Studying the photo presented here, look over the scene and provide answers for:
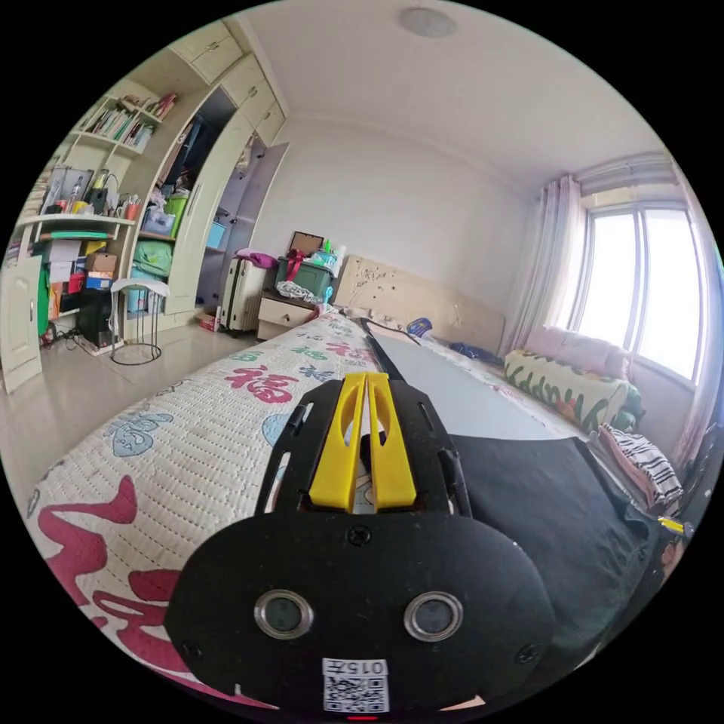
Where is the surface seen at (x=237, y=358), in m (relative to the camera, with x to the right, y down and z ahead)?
(-0.296, -0.024, 0.429)

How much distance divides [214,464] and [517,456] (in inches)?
19.35

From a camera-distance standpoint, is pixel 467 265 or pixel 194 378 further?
pixel 467 265

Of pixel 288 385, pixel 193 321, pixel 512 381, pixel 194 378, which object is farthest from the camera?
pixel 193 321

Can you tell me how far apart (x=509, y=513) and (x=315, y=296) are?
2.226 meters

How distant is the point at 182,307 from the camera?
177.5 cm

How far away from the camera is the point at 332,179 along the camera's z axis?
1.999m

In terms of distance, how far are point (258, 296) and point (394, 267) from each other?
1635 mm

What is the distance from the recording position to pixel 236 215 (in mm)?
1988

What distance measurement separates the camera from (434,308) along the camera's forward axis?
2.552 metres

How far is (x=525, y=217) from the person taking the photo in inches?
84.09

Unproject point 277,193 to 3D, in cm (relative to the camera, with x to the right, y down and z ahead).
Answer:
(-113.4, -220.9, 197.5)

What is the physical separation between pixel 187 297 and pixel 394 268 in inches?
97.96

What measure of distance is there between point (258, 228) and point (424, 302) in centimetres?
232.2

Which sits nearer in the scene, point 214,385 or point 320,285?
point 214,385

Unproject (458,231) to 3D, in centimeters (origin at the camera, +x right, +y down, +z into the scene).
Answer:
(120.8, -180.3, 229.1)

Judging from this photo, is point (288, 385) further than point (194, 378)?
Yes

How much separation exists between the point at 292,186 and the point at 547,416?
10.904ft

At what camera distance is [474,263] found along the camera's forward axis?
7.974 ft

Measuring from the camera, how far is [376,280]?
7.910 ft

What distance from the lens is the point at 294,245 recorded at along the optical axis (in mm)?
2236

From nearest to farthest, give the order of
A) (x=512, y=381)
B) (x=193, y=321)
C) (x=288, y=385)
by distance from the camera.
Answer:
1. (x=288, y=385)
2. (x=512, y=381)
3. (x=193, y=321)

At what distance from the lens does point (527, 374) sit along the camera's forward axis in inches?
52.55
